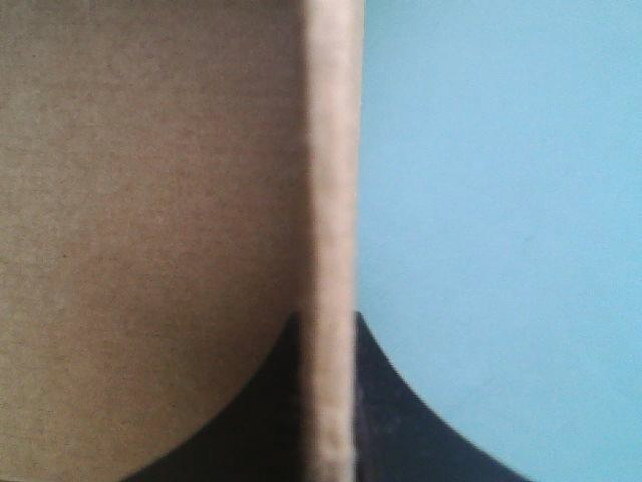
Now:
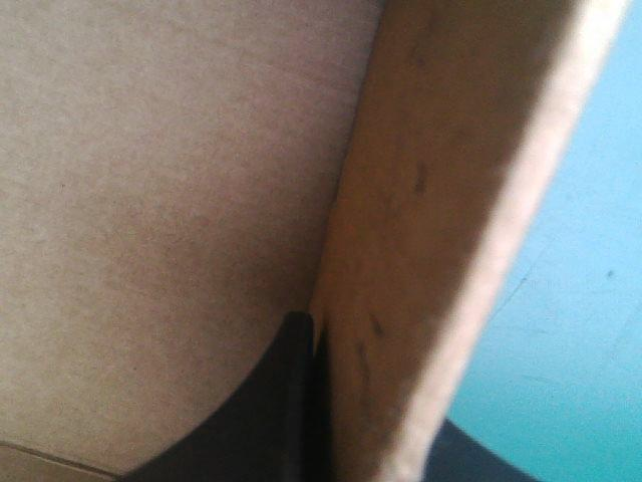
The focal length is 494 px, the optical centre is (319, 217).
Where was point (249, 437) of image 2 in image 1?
on the gripper
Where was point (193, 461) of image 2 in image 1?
on the gripper
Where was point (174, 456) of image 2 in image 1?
on the gripper
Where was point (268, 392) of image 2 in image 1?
on the gripper
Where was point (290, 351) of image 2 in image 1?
on the gripper
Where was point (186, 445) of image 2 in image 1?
on the gripper
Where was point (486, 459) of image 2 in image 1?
on the gripper
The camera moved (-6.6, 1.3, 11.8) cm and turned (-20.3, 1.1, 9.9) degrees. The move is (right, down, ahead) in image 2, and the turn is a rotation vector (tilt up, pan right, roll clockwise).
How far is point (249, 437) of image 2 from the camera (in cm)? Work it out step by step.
Same point in image 1: it moves with the camera, so can't triangulate
Estimated depth ~ 6.9 cm
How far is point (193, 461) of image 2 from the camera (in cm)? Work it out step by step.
Same point in image 1: it moves with the camera, so can't triangulate
Estimated depth ~ 6.2 cm
